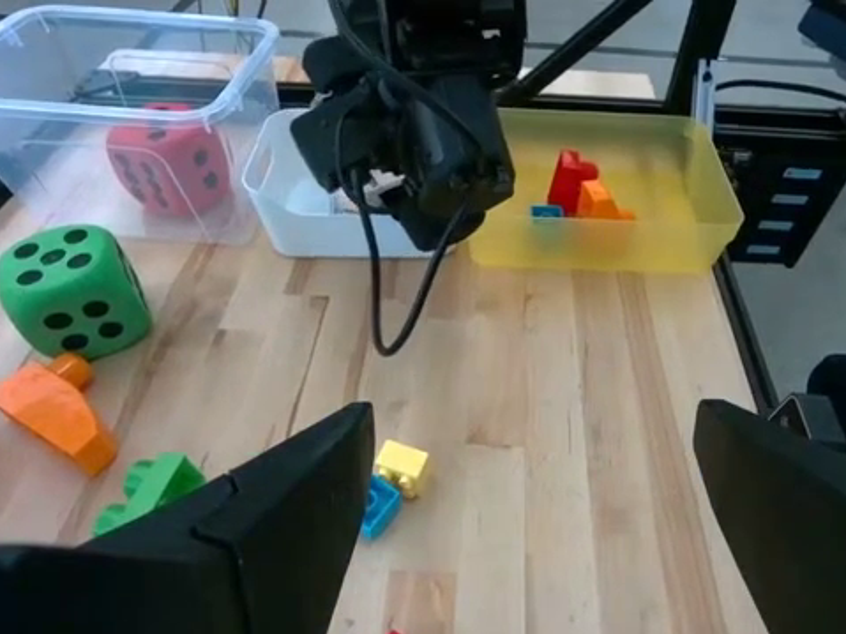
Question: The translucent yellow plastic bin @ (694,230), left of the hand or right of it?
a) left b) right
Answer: b

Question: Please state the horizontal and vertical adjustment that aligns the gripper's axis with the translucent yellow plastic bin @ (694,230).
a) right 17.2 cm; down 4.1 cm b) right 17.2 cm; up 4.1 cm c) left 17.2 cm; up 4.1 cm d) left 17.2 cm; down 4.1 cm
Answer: a

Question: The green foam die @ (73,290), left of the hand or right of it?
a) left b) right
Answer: a

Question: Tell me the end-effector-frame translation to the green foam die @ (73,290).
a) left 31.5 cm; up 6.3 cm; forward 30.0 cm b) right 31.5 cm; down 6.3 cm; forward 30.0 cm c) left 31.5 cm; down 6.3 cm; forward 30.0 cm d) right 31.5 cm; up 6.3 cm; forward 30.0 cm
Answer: c

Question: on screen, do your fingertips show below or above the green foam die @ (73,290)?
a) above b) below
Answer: b

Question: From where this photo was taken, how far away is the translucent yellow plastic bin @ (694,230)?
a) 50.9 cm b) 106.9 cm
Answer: a

